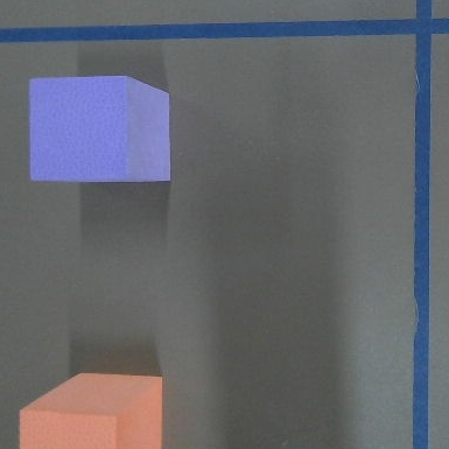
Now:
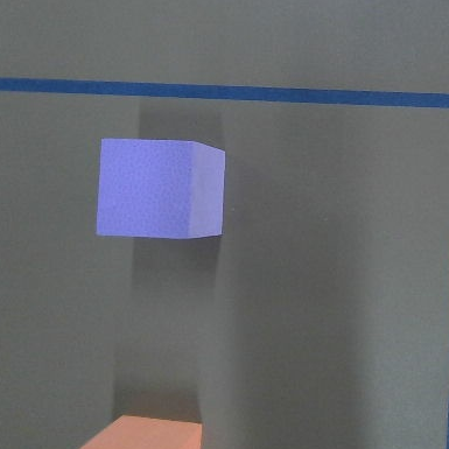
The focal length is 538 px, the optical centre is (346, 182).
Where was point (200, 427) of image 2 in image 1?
[160, 380]
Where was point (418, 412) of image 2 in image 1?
[382, 351]
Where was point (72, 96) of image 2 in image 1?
[6, 45]
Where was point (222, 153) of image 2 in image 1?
[165, 94]
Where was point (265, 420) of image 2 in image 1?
[227, 368]
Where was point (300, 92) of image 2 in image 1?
[243, 27]
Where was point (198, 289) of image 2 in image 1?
[150, 239]
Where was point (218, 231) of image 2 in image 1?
[166, 176]
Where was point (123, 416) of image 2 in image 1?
[80, 374]
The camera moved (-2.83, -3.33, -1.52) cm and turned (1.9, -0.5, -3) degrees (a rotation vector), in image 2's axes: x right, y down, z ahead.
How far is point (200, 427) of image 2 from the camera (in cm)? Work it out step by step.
Match in image 1: (160, 380)
Lens distortion: small
Corrected for the turn = (160, 380) rotated by (-1.9, 0.5, 3) degrees = (152, 390)
Parallax in x = 152 - 200 = -48 px
Pixels from centre = 152 - 346 = -194 px
Depth = (focal length × move right - pixels from centre × move ahead) / parallax = (538 × (-2.83) - (-194) × (-1.52)) / (-48) = (-1522.54 - 294.88) / (-48) = -1817.42 / (-48) = 37.9 cm
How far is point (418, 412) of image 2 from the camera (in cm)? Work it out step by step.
Match in image 1: (382, 351)
Lens distortion: small
Corrected for the turn = (382, 351) rotated by (-1.9, 0.5, 3) degrees = (378, 373)
Parallax in x = 378 - 418 = -40 px
Pixels from centre = 378 - 346 = 32 px
Depth = (focal length × move right - pixels from centre × move ahead) / parallax = (538 × (-2.83) - 32 × (-1.52)) / (-40) = (-1522.54 - (-48.64)) / (-40) = -1473.9 / (-40) = 36.8 cm
